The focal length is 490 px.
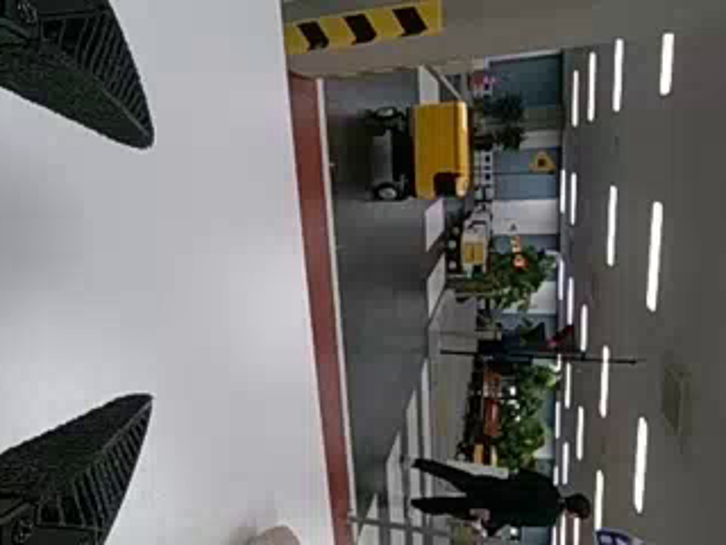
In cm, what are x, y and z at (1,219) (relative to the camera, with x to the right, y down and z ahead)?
(-16.8, -2.5, 22.0)

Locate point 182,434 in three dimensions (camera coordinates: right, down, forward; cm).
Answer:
(-13.0, 11.7, 34.8)

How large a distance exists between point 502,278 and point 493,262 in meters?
0.733

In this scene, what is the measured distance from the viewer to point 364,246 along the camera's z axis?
3.807 meters

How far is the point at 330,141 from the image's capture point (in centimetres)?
306.3

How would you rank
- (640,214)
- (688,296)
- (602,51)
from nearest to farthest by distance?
1. (688,296)
2. (640,214)
3. (602,51)

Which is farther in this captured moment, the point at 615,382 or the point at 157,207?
the point at 615,382

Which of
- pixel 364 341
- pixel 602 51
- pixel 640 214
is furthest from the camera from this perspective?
pixel 602 51

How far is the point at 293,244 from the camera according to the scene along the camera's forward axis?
20.61 inches

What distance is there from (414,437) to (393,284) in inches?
81.24

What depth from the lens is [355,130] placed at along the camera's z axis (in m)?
3.576

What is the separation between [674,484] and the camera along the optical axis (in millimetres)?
5130

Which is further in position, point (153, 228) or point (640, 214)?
point (640, 214)

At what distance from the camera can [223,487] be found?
1.304ft

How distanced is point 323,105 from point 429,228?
14.167 ft

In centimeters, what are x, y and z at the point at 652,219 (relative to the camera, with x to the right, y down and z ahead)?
(339.1, -62.7, 584.2)

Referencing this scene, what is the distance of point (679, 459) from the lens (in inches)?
196.16

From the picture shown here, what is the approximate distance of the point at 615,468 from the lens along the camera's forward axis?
305.79 inches

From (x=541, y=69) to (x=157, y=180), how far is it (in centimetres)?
1314.5

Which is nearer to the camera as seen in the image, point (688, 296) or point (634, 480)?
point (688, 296)

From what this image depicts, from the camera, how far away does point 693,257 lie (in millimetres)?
4689

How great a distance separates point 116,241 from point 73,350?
0.220 ft

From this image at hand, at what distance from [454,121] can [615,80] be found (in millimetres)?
5462
